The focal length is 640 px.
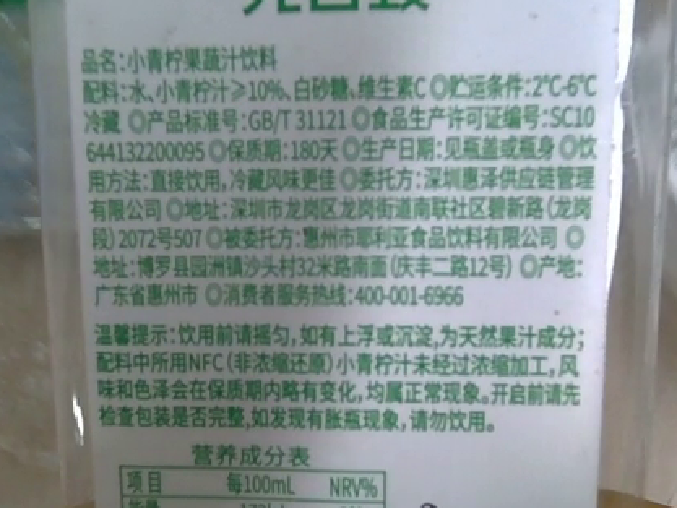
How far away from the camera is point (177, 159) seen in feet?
0.206

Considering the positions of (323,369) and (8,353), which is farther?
(8,353)

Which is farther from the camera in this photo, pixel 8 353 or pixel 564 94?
pixel 8 353

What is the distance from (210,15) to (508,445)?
0.051 m

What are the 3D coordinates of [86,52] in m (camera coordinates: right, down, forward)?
(-0.025, -0.020, 0.063)

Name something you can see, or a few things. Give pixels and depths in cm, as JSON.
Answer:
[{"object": "white label", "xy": [346, 232], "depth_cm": 6.2}]

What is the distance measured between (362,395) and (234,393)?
0.042 ft

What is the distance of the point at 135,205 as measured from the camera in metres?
0.063

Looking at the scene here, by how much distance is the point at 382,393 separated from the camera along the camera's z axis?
0.062 m

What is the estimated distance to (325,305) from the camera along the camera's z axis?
6.2cm

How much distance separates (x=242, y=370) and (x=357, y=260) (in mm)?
16

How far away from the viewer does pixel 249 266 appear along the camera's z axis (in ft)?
0.206

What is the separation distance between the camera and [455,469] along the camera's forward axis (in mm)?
62

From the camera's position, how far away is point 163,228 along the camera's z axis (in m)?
0.063

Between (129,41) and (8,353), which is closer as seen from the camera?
(129,41)

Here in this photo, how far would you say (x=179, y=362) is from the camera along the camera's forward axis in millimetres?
64

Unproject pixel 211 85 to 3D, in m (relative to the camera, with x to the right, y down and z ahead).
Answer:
(-0.012, -0.016, 0.062)
